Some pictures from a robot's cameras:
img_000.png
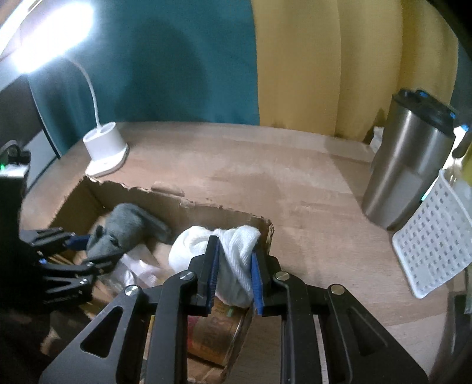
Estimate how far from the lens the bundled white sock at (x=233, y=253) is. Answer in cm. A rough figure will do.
10
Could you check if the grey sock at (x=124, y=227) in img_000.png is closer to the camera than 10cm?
Nope.
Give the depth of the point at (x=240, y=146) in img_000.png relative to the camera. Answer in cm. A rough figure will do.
32
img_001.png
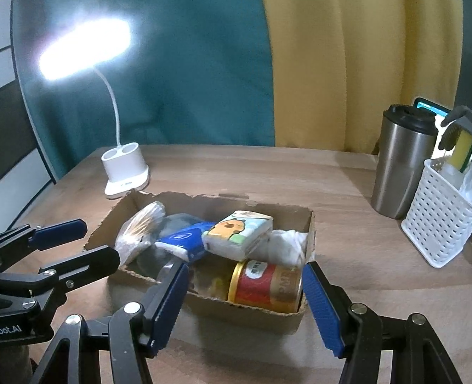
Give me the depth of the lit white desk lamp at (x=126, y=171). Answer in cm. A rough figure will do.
42
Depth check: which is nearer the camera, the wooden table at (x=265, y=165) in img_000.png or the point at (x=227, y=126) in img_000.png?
wooden table at (x=265, y=165) in img_000.png
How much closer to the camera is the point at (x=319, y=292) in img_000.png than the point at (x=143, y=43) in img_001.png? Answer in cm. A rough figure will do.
32
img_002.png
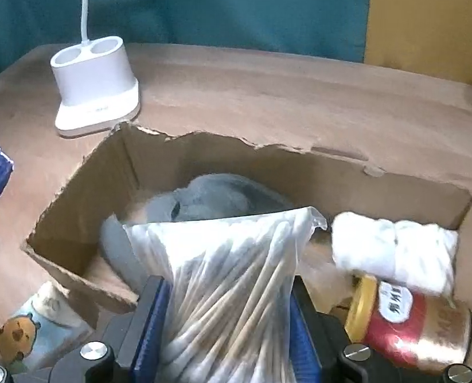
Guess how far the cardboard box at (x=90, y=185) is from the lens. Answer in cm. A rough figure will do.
23
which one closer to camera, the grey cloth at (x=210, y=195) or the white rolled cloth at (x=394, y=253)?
white rolled cloth
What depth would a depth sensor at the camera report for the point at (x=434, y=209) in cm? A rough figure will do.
20
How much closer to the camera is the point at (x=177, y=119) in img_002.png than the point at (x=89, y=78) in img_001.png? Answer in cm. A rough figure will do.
10
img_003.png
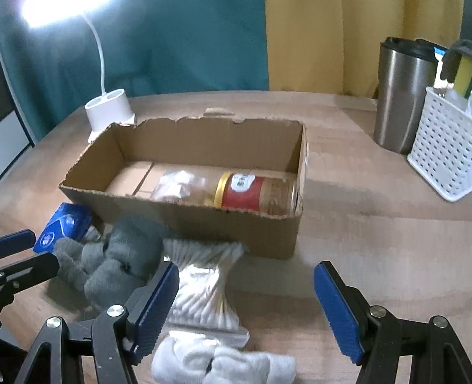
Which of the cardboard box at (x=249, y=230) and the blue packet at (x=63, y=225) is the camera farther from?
blue packet
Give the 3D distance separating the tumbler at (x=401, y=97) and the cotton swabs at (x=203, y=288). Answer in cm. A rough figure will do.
31
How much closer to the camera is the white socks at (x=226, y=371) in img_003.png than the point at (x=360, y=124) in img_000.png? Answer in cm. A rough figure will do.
18
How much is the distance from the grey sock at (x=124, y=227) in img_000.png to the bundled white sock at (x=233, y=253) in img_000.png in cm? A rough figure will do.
13
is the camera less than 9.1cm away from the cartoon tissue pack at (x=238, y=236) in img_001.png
Nope.
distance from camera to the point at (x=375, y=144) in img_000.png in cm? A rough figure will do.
27
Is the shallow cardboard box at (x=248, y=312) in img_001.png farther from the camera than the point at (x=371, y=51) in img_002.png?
Nope.
